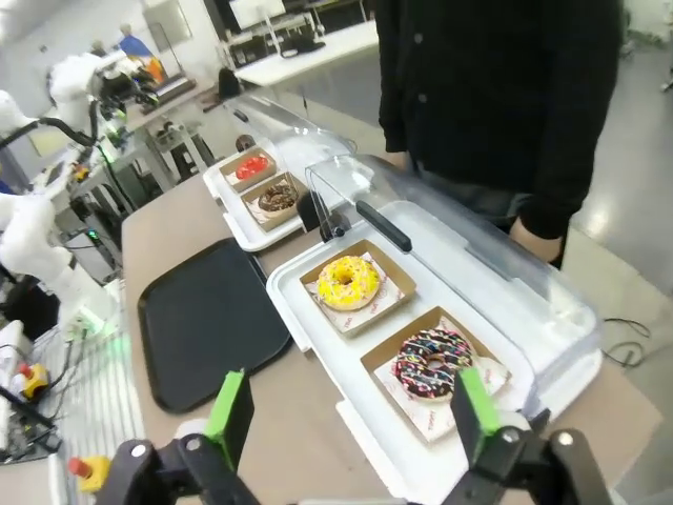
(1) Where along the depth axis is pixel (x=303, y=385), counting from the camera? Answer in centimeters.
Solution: about 49.3 centimeters
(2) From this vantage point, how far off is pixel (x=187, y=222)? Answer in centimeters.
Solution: about 88.6 centimeters
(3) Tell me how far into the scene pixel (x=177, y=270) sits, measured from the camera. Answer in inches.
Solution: about 29.8 inches
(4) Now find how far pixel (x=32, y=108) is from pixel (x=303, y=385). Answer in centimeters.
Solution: about 581.2 centimeters
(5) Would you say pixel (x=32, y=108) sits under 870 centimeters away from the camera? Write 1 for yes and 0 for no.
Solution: 1
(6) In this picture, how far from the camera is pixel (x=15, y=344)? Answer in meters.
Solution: about 0.943 meters
